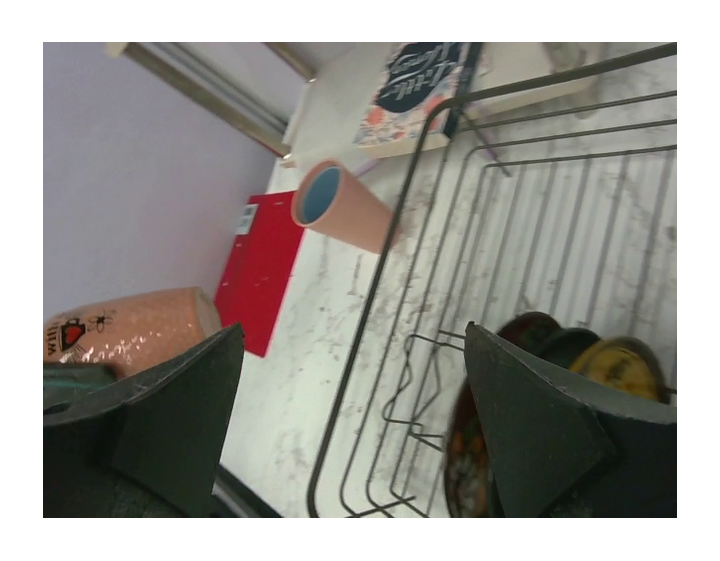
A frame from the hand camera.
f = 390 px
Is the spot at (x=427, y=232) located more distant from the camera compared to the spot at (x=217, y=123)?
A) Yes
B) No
B
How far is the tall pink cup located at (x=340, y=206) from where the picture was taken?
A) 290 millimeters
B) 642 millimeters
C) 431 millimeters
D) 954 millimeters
C
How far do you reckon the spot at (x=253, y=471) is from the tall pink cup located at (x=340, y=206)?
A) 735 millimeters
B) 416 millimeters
B
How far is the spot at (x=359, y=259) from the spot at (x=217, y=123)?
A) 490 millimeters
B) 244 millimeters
A
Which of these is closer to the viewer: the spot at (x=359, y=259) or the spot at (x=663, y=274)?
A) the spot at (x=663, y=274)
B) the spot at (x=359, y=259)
A
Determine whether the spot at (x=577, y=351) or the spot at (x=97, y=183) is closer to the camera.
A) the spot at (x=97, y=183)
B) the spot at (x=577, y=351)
B
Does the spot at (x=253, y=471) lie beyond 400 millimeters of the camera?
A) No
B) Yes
B
